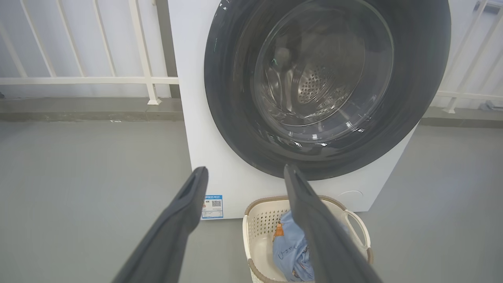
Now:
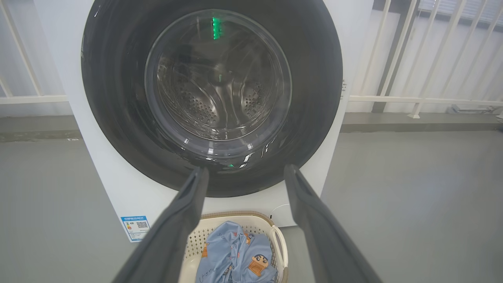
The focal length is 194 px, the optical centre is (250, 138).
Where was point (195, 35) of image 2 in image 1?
[309, 18]
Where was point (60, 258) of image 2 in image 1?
[133, 234]
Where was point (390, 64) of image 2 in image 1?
hidden
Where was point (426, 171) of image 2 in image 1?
[465, 166]
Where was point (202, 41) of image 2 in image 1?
[311, 25]
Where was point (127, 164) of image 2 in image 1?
[218, 145]
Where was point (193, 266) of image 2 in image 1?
[262, 244]
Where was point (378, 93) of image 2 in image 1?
hidden
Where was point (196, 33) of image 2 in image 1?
[310, 16]
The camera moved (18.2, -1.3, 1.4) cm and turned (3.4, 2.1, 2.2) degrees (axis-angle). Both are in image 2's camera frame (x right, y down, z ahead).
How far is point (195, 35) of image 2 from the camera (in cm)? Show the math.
Same point in image 1: (309, 18)
Lens distortion: small
With the camera's turn undone = (309, 18) rotated by (-3.4, -2.1, -2.2) degrees = (295, 33)
Parallax in x = 295 - 195 = 100 px
Pixels from centre = 295 - 250 = 45 px
Depth = (focal length * move right - pixels from centre * move ahead) / parallax = (194 * 18.2 - 45 * 1.4) / 100 = (3530.8 - 63) / 100 = 3467.8 / 100 = 34.7 cm
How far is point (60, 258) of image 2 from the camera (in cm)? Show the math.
Same point in image 1: (133, 234)
Lens distortion: too large to triangulate
Depth by eye: about 50.8 cm
